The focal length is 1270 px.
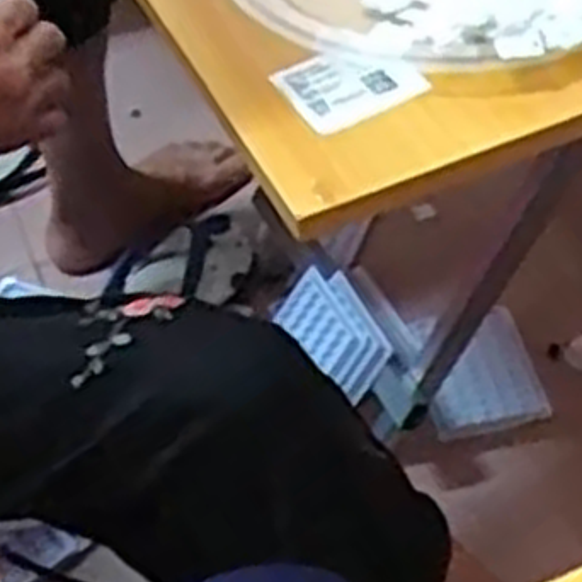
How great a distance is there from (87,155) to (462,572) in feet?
2.054

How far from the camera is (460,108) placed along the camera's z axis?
0.577 m

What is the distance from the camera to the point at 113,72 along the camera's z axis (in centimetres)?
136.1

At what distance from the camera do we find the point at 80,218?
1238 millimetres

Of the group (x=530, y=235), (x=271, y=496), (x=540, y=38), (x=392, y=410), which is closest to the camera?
(x=540, y=38)

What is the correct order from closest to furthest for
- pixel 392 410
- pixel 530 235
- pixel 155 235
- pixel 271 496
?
pixel 271 496 < pixel 530 235 < pixel 392 410 < pixel 155 235

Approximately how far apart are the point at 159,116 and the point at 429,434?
0.514m

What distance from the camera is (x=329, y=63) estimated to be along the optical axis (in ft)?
1.942

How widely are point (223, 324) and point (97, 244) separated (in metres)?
0.667

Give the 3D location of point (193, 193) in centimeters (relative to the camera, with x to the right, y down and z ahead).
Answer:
(-9.5, -9.6, 124.9)

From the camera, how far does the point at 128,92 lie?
1.368 m

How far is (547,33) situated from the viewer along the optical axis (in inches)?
22.52

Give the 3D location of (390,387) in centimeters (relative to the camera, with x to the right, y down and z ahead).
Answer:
(8.0, 7.7, 102.2)

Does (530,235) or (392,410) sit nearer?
(530,235)

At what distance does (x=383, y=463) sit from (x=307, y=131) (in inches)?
7.22

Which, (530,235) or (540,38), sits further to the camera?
(530,235)

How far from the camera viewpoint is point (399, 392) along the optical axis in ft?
3.331

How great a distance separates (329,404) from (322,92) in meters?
0.148

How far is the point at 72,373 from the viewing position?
59.6 cm

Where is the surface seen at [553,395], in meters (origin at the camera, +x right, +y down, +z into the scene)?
(0.225, 0.090, 1.082)

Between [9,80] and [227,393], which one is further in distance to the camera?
[9,80]

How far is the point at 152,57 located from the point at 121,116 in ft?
0.234

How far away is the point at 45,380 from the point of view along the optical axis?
0.594 metres
